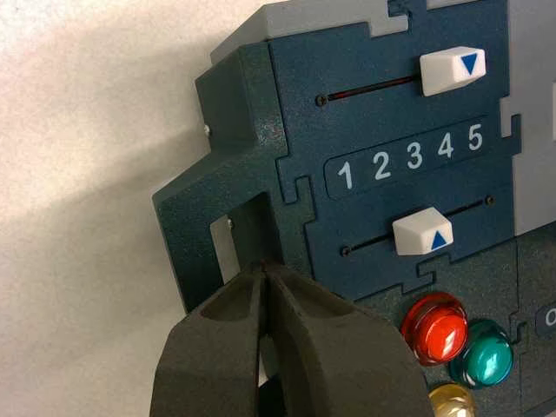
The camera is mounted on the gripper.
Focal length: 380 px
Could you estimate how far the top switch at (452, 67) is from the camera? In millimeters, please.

125

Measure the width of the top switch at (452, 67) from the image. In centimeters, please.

1.4

